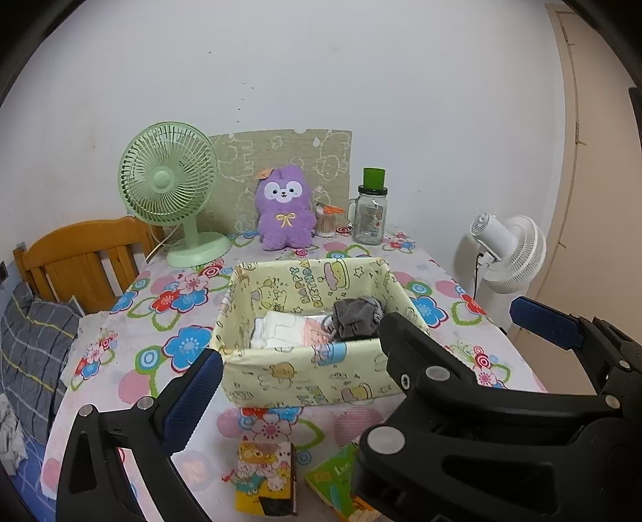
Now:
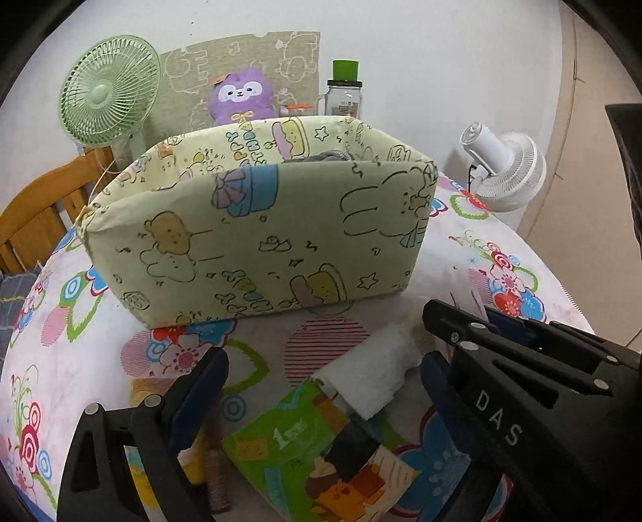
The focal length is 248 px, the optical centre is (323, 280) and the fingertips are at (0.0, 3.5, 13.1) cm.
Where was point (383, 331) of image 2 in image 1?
[391, 416]
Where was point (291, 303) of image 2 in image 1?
[339, 400]
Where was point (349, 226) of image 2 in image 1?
[378, 367]
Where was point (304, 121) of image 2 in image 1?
[346, 262]
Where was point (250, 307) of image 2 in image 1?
[315, 401]
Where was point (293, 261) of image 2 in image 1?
[346, 382]
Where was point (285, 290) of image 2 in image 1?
[337, 394]
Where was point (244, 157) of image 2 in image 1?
[302, 286]
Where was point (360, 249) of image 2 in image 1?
[382, 376]
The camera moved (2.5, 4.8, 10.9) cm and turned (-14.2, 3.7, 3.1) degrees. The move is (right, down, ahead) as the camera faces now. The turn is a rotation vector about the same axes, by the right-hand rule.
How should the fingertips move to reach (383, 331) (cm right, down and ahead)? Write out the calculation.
In image 1: (391, 416)
Lens distortion: too large to triangulate
Depth by eye ~ 14.2 cm
Right of the camera = (x - centre x) * depth / focal length = (383 - 323) * 14.2 / 248 = 3.4 cm
Down from the camera = (y - centre y) * depth / focal length = (331 - 280) * 14.2 / 248 = 2.9 cm
From the fingertips = (right, down, depth) - fingertips = (3.4, 2.9, 14.2) - (0.0, 3.5, 13.1) = (3.4, -0.6, 1.1) cm
If I closed now, would that point be between the fingertips? maybe
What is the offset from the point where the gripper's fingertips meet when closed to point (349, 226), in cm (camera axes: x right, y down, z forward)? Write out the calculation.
In image 1: (378, 367)
Lens distortion: too large to triangulate
Depth by eye ~ 11.6 cm
Right of the camera = (x - centre x) * depth / focal length = (349 - 323) * 11.6 / 248 = 1.2 cm
Down from the camera = (y - centre y) * depth / focal length = (226 - 280) * 11.6 / 248 = -2.5 cm
From the fingertips = (right, down, depth) - fingertips = (1.2, -2.5, 11.6) - (0.0, 3.5, 13.1) = (1.2, -6.0, -1.5) cm
If I closed now, would that point be between the fingertips? no
